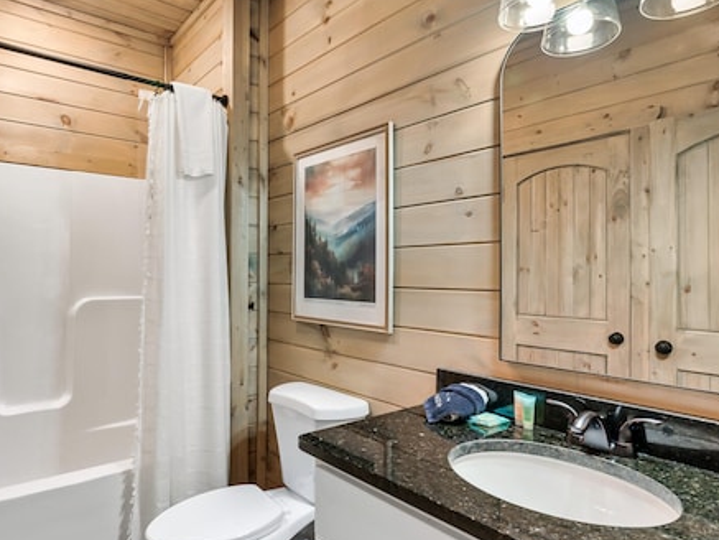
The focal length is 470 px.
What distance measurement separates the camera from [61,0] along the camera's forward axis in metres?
2.42

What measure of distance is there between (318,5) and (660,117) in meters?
1.43

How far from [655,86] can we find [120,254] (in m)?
2.35

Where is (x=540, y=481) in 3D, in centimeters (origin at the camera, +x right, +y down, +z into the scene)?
(39, 47, 106)

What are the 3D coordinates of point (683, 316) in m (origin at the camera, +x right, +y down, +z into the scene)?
(0.64, 0.10, 1.00)

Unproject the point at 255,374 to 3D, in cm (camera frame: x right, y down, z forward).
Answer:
(-49, 49, 216)

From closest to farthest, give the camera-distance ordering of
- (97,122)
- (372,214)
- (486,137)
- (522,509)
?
(522,509) < (486,137) < (372,214) < (97,122)

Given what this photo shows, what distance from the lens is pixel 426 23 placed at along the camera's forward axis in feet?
4.98

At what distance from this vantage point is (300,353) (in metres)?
2.00

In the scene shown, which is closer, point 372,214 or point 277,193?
point 372,214

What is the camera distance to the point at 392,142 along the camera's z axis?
1598 mm

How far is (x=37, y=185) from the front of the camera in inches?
86.3

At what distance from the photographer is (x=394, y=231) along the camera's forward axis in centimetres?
160

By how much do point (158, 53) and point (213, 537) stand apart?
2722 millimetres

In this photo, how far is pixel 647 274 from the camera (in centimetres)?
105

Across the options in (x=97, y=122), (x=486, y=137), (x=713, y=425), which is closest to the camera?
(x=713, y=425)

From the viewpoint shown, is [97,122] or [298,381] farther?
[97,122]

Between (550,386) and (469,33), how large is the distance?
0.99 metres

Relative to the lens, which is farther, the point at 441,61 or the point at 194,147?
the point at 194,147

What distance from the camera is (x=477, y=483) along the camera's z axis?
3.41 ft

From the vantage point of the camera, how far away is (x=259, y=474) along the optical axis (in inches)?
84.8

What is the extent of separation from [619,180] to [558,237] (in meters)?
0.18

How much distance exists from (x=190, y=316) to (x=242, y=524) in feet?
2.74
